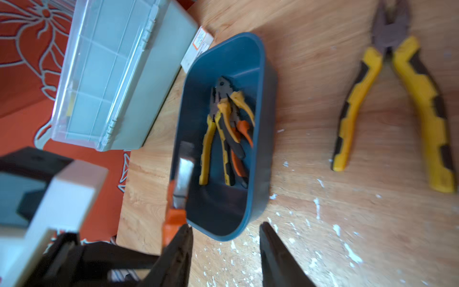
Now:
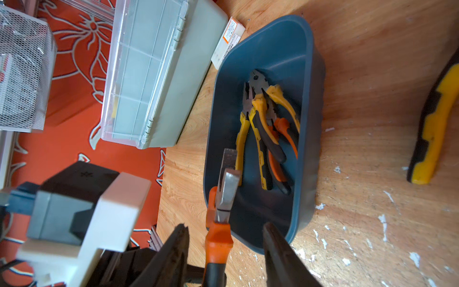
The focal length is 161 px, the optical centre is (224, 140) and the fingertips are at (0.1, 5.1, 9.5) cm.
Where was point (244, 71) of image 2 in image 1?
[211, 77]
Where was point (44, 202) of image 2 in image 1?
out of view
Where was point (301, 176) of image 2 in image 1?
[255, 168]
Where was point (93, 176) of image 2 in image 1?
[44, 160]
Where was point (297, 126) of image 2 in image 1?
[254, 127]
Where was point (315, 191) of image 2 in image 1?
[268, 183]
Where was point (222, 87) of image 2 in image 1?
[190, 91]
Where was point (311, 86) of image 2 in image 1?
[263, 94]
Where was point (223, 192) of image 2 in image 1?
[179, 178]
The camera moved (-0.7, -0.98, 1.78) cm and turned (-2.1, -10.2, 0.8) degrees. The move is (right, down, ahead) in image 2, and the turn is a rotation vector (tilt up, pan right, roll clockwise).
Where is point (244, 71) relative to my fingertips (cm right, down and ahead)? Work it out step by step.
Same point in image 1: (211, 77)
Lens distortion: small
With the camera's turn undone = (211, 77) rotated by (2.1, 10.2, -0.8) degrees = (239, 70)
Parallax in x = 239 - 244 = -5 px, too small to triangulate
Depth ~ 28.5 cm
Right of the camera ~ 3.5 cm
Down from the camera ~ -11.3 cm
From the fingertips = (right, down, depth) - fingertips = (3.5, -11.3, 28.5) - (0.1, 5.1, 9.5) = (3.4, -16.4, 19.0) cm
If I closed now, would that point be between the fingertips? no
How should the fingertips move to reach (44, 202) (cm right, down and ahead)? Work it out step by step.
Same point in image 1: out of view, so can't triangulate
Depth ~ 8.6 cm
Right of the camera ~ -9.7 cm
Down from the camera ~ 3.1 cm
From the fingertips = (right, down, depth) - fingertips = (-9.7, 3.1, 8.6) - (0.1, 5.1, 9.5) = (-9.8, -2.0, -0.9) cm
If I closed now, would that point be between the fingertips? no
